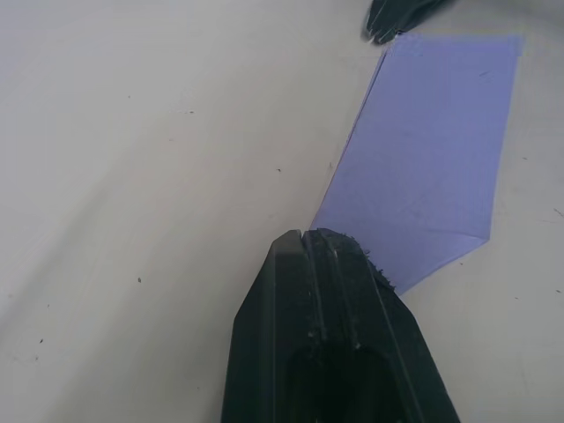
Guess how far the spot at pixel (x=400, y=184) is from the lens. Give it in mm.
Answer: Approximately 109 mm
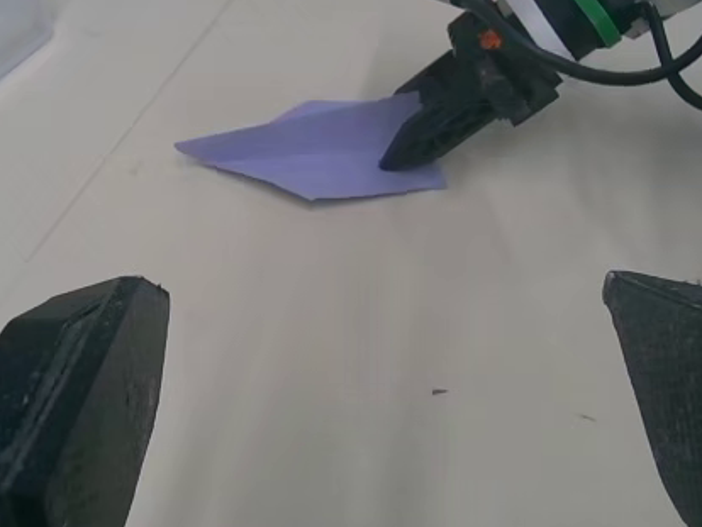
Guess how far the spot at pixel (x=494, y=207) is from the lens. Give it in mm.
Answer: Approximately 366 mm
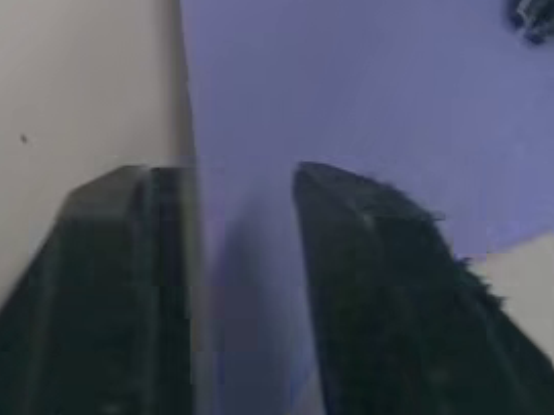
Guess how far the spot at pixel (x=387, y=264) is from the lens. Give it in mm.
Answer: Approximately 74 mm
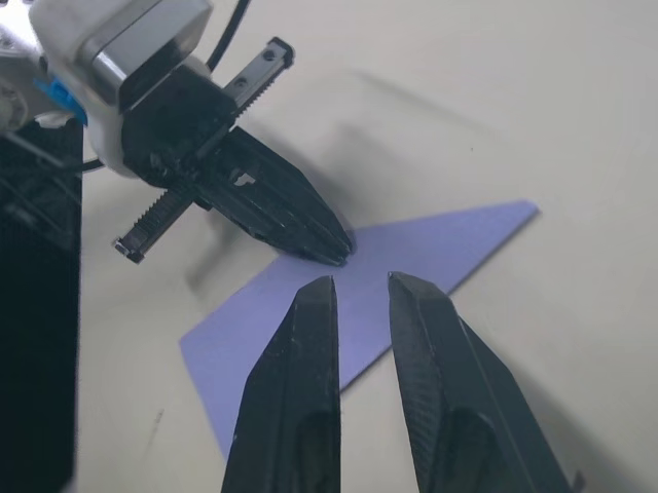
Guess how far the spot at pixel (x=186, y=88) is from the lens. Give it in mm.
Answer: Approximately 172 mm
